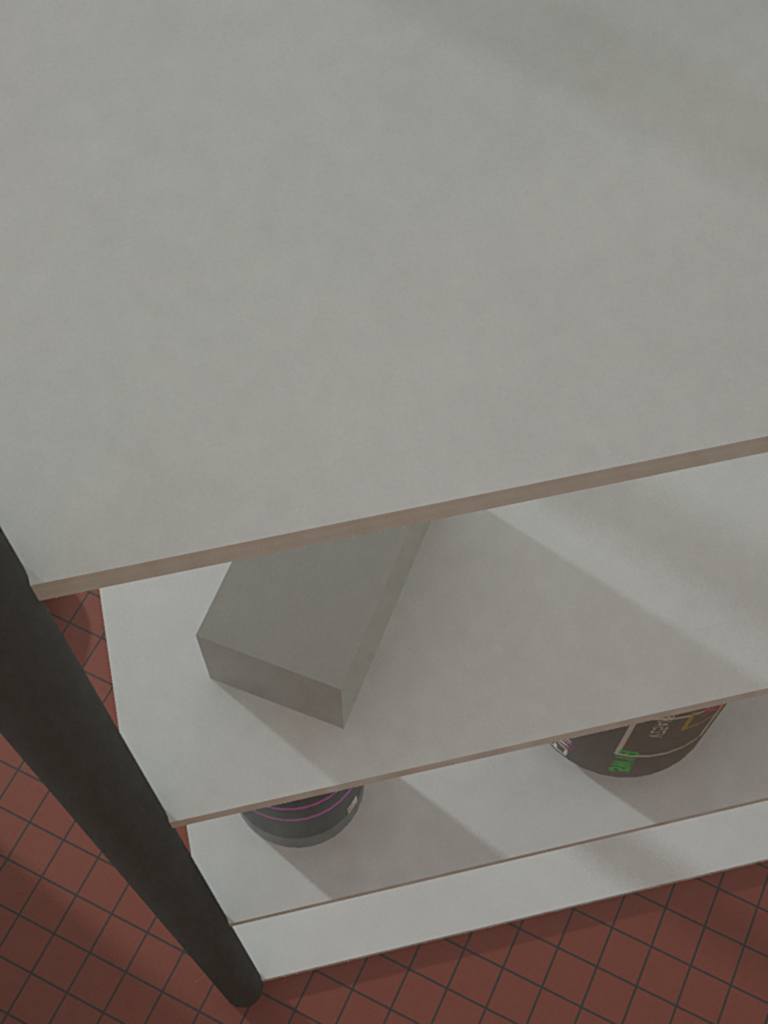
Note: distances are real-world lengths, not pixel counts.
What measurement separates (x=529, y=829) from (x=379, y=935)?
0.160 meters

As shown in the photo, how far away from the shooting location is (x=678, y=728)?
434 millimetres

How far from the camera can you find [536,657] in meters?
0.352

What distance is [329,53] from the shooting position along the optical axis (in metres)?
0.251

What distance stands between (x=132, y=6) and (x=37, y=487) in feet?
0.360

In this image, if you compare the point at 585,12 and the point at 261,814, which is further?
the point at 261,814

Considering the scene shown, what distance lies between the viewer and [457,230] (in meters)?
0.231

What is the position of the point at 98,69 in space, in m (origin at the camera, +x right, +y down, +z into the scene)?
(-0.055, -0.086, 0.249)

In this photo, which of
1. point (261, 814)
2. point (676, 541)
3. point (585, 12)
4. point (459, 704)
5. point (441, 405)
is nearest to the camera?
point (441, 405)

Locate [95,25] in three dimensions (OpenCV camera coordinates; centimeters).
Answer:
(-5.7, -9.6, 25.4)

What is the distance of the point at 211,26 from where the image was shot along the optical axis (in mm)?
254

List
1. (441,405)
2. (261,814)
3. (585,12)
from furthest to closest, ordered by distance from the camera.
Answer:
1. (261,814)
2. (585,12)
3. (441,405)

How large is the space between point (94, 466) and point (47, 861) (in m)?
0.470

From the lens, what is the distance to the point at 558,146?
0.788ft

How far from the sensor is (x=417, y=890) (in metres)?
0.616

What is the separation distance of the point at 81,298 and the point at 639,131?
108 mm

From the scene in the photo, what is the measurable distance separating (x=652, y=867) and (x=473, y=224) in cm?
46.4

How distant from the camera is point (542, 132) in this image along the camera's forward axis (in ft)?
0.793

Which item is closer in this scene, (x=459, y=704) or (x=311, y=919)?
(x=459, y=704)

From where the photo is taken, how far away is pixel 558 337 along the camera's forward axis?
22.0 centimetres

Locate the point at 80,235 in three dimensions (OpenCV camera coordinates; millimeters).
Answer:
(-54, -50, 230)

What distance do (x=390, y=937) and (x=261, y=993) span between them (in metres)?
0.065

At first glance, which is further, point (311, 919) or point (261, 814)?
point (311, 919)
